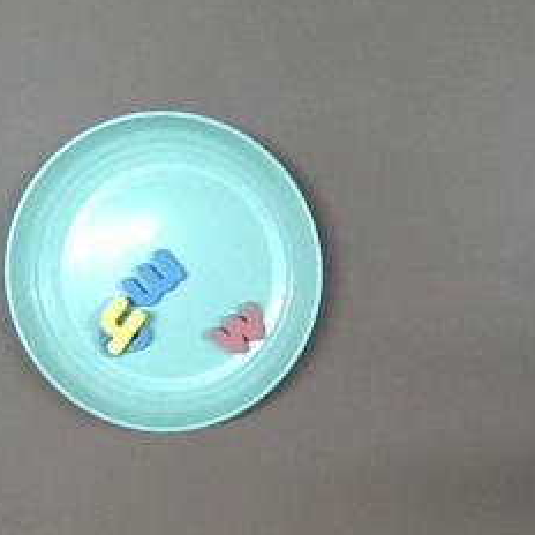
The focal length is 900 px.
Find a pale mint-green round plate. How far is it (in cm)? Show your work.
Pixel: (153, 183)
Endpoints: (163, 111), (163, 430)
Apparent size = 430 - 111 = 319 px
True size: about 19.9 cm
Distance = focal length * true size / apparent size = 900 * 19.9 / 319 = 56.1 cm
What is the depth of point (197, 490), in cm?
60.3
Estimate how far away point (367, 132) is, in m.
0.570
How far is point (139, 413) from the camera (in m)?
0.579
